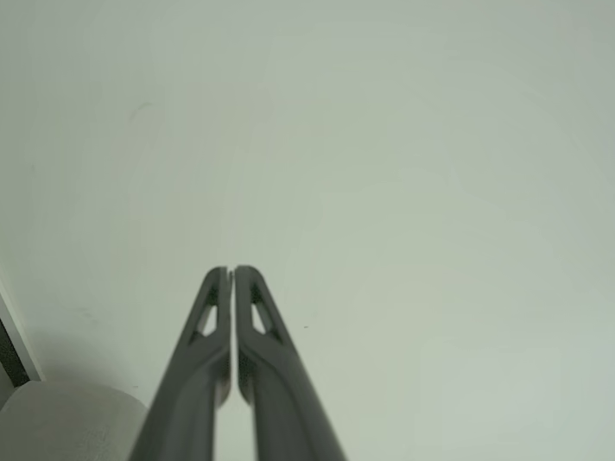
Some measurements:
From the viewpoint, the spot at pixel column 72, row 370 is farther than the spot at pixel column 54, row 426 by approximately 22.4 centimeters.
The vector from the spot at pixel column 279, row 73 to the spot at pixel column 478, row 75 has a length of 25.4 centimeters.
The z-distance from the camera to the spot at pixel column 279, row 73 is 55.3 centimeters.
Measured from the camera, the spot at pixel column 123, row 105 is 54.2 centimeters away.
Between the spot at pixel column 211, row 239 and the spot at pixel column 123, row 105, the distance is 24.2 centimeters.
